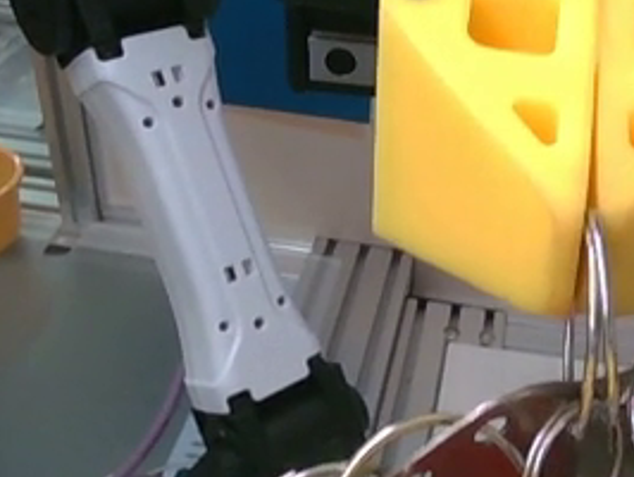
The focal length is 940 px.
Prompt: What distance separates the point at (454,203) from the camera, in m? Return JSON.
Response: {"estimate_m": 0.101}

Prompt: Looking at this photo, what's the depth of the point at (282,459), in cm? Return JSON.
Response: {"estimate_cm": 49.6}

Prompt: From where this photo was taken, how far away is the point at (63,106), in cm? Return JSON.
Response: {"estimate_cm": 80.7}

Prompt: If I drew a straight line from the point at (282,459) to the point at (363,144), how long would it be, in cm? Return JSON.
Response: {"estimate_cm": 34.8}

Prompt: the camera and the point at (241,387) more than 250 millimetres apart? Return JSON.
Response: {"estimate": true}

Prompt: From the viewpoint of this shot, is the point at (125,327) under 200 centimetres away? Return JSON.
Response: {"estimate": true}

